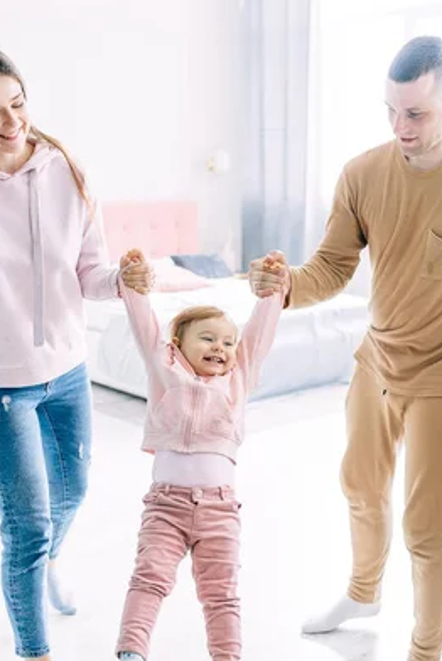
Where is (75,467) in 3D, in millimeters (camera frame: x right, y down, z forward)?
(-347, 327, 2311)

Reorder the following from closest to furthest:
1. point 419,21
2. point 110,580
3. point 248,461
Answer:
point 110,580 → point 248,461 → point 419,21

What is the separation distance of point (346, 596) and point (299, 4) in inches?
212

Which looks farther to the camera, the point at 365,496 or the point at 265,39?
the point at 265,39

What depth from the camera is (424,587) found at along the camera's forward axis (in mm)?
2210

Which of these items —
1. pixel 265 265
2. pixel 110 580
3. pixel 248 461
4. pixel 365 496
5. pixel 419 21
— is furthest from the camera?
pixel 419 21

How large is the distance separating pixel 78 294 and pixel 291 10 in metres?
5.49

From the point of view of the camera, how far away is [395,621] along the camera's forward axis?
2.71 metres

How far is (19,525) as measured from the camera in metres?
2.07

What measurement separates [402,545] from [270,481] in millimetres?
755

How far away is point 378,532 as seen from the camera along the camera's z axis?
8.11 ft

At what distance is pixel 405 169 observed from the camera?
2.15 meters

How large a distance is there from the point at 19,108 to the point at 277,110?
5428 mm

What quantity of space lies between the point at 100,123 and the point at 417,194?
4712mm

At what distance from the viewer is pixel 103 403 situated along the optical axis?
5105mm

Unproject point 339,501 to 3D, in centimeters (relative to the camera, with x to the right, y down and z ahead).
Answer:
(46, 66, 372)

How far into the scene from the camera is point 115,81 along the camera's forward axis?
21.5ft

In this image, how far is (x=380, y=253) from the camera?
222 centimetres

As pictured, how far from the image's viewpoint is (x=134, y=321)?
76.4 inches

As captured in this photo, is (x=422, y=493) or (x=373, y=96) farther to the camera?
(x=373, y=96)

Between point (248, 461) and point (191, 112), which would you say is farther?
point (191, 112)

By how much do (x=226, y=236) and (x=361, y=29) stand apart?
1.81m

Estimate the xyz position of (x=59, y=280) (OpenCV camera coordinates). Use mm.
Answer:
(-344, -106, 2087)
